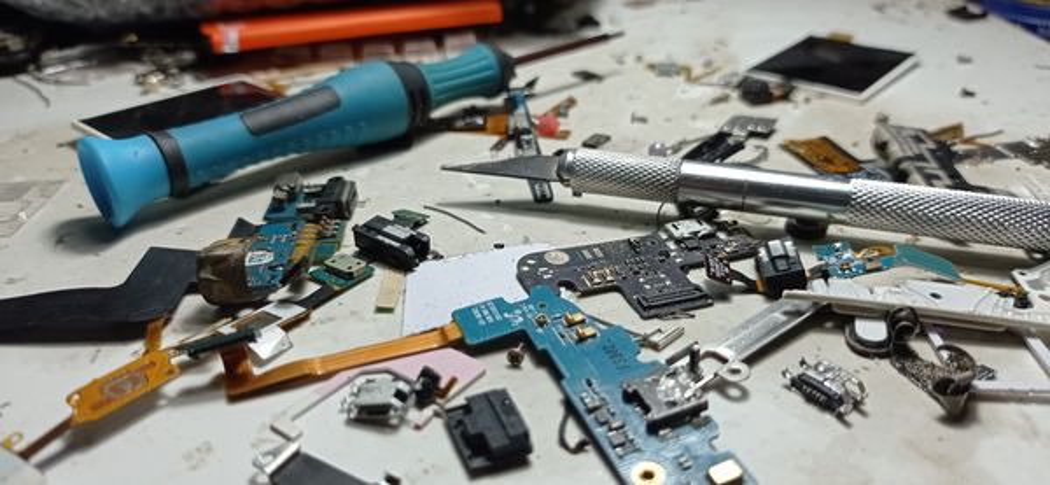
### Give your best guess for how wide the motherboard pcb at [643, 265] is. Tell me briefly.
Looks like 1.7 cm.

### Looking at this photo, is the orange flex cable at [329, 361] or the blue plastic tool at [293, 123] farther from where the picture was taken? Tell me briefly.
My answer is the blue plastic tool.

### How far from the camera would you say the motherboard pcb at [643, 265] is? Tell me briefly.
The depth is 24.4 cm.

